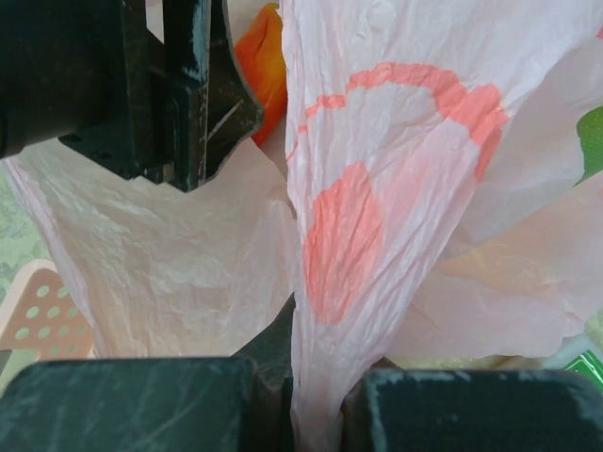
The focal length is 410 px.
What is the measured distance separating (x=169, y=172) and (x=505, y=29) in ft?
0.453

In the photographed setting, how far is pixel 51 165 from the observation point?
216 mm

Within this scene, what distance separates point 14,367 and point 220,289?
168 mm

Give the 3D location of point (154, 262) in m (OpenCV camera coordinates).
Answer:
(-0.078, 0.019, 0.220)

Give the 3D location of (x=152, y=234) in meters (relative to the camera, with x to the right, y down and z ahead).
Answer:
(-0.081, 0.005, 0.225)

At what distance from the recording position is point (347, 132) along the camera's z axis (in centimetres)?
8.3

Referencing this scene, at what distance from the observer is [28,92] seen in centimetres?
12.8

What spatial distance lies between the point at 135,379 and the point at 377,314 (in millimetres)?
48

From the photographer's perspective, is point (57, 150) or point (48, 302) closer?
point (57, 150)

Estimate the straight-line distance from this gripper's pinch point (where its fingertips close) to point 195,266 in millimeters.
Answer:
96

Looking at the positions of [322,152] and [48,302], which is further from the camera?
[48,302]

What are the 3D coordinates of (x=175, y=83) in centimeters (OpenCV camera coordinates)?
(-4.8, -5.4, 15.8)

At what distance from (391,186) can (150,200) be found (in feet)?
0.603

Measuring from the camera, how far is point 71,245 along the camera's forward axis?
21.1 cm

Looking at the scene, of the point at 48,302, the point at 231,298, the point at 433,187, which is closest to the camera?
the point at 433,187

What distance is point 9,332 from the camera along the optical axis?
25.7 cm

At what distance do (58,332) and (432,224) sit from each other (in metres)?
0.301

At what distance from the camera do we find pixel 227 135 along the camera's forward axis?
213mm

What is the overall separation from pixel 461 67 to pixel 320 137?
0.033m

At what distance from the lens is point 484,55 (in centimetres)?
8.3

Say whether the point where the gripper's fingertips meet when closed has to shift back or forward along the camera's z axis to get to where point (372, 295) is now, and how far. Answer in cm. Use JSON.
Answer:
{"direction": "back", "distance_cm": 7.6}

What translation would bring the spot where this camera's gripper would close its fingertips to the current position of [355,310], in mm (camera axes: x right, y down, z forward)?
(6, -13, -76)

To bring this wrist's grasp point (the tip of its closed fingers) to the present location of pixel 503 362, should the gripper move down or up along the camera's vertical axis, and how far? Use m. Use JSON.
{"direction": "down", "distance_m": 0.061}

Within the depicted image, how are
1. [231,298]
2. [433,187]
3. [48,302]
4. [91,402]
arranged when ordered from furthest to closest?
[48,302]
[231,298]
[433,187]
[91,402]

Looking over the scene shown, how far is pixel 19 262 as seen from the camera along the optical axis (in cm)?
36.2

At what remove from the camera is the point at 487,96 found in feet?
0.265

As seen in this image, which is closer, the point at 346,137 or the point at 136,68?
the point at 346,137
